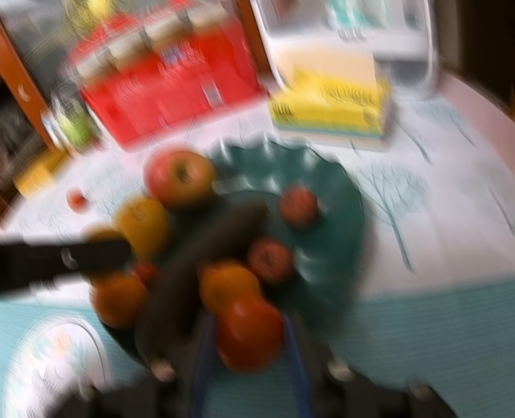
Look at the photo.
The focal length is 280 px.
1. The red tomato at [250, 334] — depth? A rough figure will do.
0.11 m.
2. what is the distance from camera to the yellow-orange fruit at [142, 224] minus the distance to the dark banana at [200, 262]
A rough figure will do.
0.03 m.
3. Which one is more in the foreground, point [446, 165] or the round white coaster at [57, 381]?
The round white coaster at [57, 381].
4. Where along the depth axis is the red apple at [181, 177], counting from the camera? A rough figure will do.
0.24 m.
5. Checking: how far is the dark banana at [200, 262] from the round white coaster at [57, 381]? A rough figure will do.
0.20 m.
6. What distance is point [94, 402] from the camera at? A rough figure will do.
0.05 m.
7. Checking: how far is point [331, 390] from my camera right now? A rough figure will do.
0.07 m.
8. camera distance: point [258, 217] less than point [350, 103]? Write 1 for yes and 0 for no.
1
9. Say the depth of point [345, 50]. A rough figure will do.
0.31 m.
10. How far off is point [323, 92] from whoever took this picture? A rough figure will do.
0.28 m.
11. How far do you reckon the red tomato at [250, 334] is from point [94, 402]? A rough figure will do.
0.07 m.
